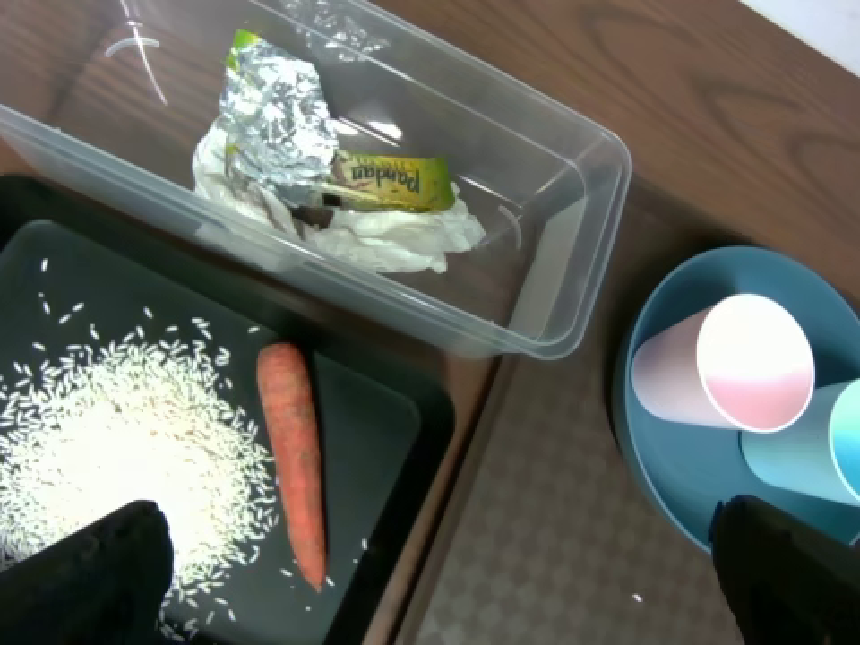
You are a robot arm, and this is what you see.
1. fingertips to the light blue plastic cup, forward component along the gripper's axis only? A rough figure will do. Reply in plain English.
22 cm forward.
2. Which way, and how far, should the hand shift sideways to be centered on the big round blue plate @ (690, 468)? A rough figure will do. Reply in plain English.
17 cm to the right, roughly.
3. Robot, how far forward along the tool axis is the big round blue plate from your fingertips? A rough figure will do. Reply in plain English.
About 23 cm along the axis.
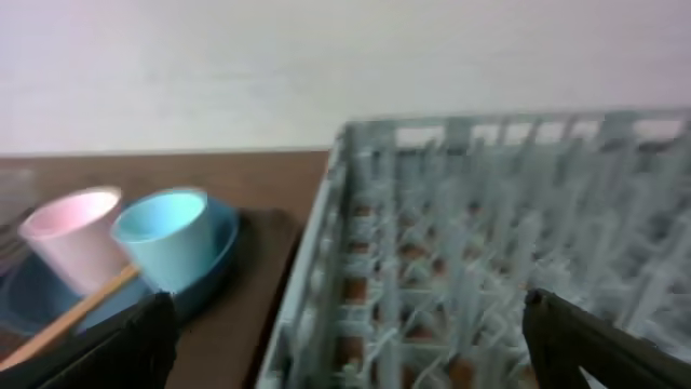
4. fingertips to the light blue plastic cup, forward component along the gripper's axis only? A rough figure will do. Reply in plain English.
16 cm forward.
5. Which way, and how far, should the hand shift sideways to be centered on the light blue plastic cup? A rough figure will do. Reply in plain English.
14 cm to the left, roughly.
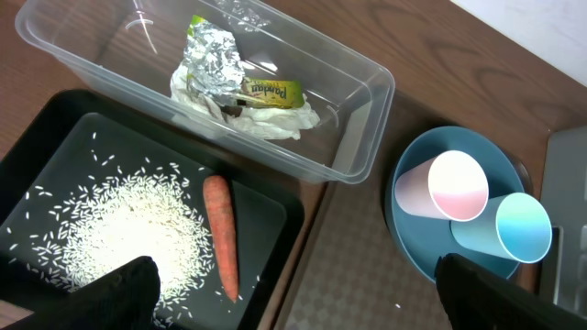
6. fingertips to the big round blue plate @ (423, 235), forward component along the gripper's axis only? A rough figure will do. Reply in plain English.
24 cm forward.
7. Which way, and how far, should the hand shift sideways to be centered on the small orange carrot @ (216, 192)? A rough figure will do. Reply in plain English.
8 cm to the left, roughly.
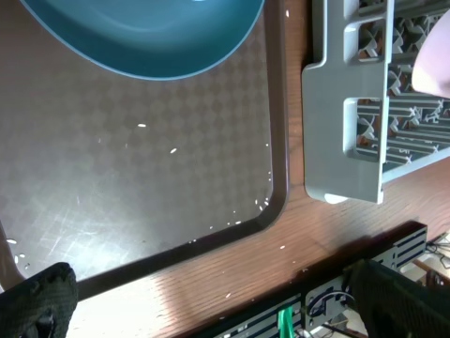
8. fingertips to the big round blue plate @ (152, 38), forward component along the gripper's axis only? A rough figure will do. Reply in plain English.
21 cm forward.
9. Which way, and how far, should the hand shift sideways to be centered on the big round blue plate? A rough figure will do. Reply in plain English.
5 cm to the left, roughly.
